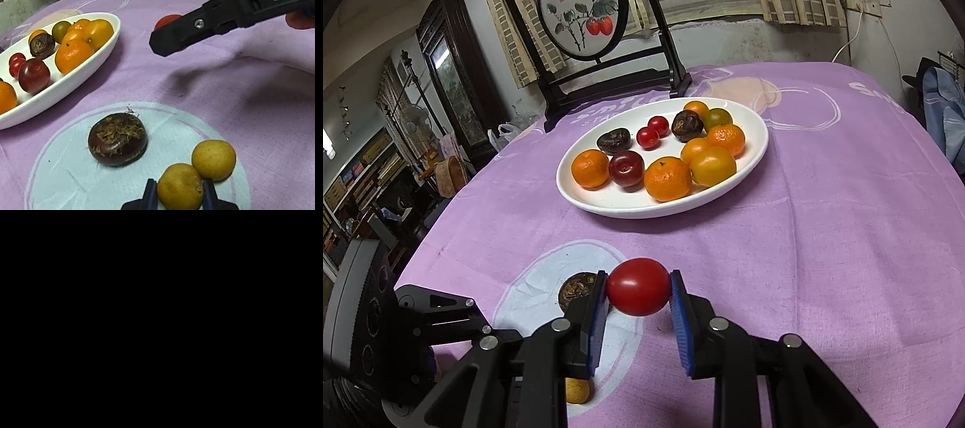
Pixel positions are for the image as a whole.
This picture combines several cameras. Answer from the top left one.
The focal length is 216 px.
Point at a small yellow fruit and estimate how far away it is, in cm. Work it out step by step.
Pixel: (180, 192)
Edge pixels: (156, 189), (202, 189)
Apparent size = 202 - 156 = 46 px
Physical size ≈ 2.5 cm
Depth = focal length * physical size / apparent size = 216 * 2.5 / 46 = 11.7 cm
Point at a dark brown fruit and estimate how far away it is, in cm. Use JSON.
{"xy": [118, 139], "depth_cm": 13.6}
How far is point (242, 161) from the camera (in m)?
0.138
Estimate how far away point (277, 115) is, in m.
0.158
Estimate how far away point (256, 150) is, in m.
0.141
